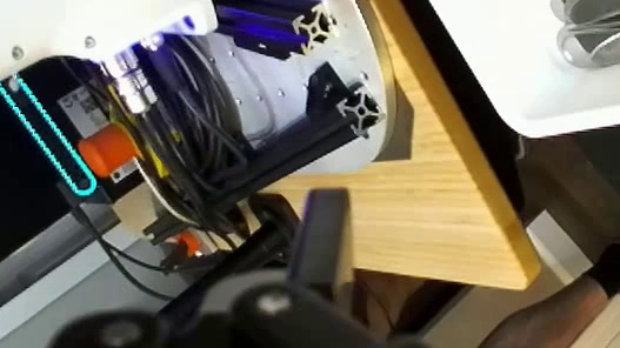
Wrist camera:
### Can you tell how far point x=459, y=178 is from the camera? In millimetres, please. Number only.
545

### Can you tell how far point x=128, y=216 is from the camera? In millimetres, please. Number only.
1182

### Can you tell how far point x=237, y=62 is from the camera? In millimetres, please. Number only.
675

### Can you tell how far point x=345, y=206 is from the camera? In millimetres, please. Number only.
151

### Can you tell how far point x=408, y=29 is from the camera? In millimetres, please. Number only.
517

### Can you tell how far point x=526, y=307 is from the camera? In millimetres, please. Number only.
1628

